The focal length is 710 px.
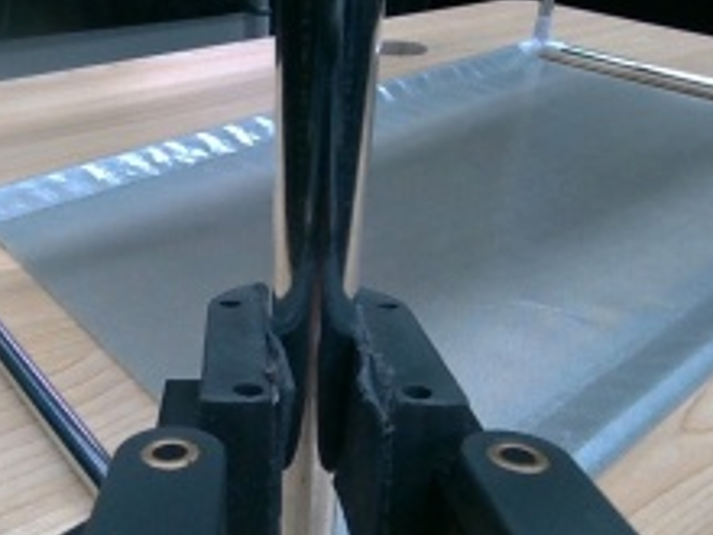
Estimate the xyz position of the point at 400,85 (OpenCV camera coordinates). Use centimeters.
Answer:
(2.7, -12.3, 49.8)

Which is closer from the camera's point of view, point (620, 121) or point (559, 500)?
point (559, 500)

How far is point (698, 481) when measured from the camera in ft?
0.691

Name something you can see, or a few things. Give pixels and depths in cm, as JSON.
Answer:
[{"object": "upright chrome post", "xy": [325, 124], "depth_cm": 7.6}]

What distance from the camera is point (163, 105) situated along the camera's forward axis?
45.1 cm

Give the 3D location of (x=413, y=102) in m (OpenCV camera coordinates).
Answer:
(0.034, -0.106, 0.472)

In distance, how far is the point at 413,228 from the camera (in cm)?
32.1

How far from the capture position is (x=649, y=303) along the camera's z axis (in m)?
0.290

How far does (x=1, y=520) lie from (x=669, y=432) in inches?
7.65

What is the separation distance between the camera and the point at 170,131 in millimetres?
411

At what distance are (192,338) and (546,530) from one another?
0.192 meters

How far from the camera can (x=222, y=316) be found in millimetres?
94

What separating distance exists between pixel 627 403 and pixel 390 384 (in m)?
0.179

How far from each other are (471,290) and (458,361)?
0.044 m

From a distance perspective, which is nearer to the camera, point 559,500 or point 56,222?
point 559,500

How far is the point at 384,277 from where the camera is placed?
28.2 centimetres

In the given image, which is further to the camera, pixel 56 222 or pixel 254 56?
pixel 254 56

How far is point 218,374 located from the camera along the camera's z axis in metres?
0.081
